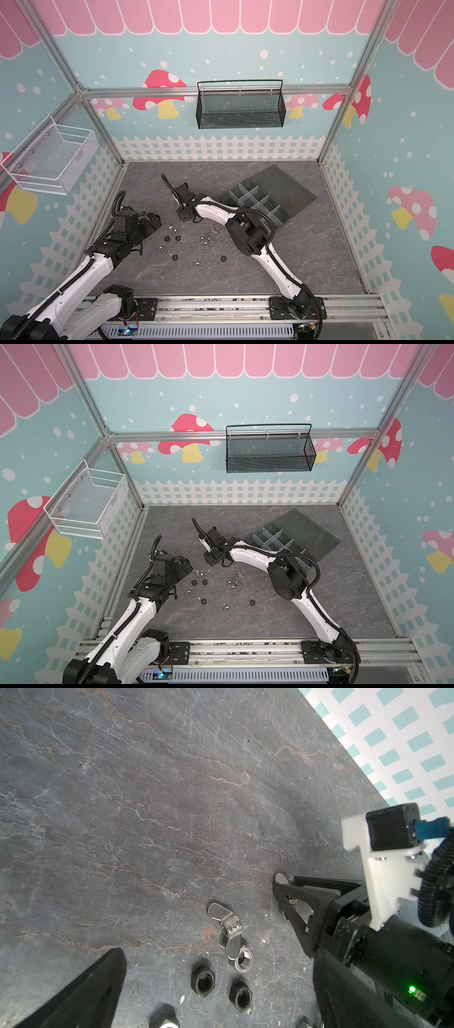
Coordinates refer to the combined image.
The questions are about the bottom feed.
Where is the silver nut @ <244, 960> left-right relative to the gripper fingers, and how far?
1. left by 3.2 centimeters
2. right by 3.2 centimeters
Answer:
2
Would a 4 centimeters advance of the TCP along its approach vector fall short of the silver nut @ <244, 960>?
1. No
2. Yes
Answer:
2
